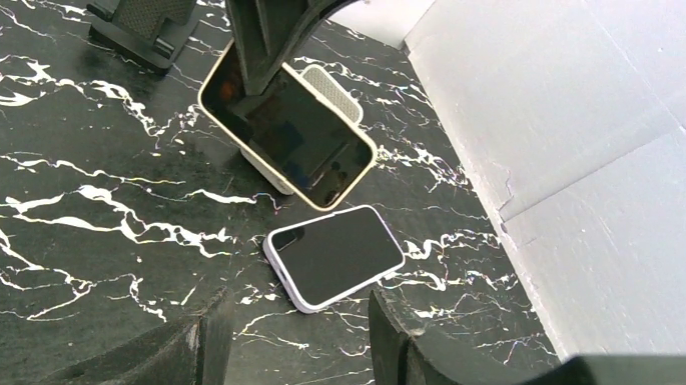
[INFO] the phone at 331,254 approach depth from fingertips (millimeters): 161
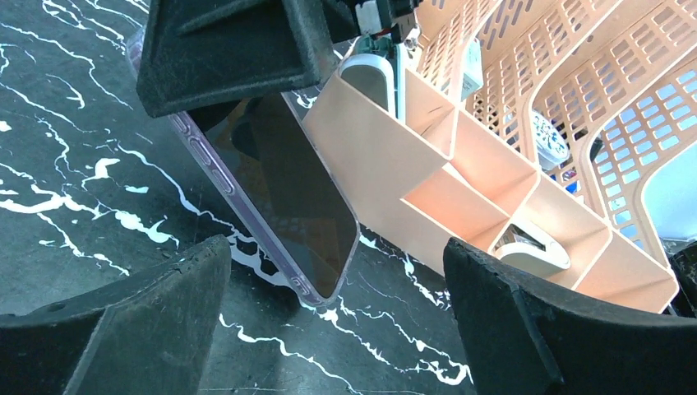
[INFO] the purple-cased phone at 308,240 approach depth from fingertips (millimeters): 18
